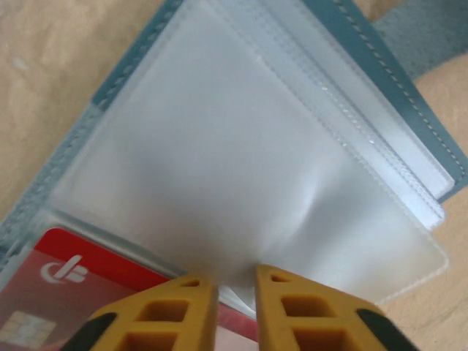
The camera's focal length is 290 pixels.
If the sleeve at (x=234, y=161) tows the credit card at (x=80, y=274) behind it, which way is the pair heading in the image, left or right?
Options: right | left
right
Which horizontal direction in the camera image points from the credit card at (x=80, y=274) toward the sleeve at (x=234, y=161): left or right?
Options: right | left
right
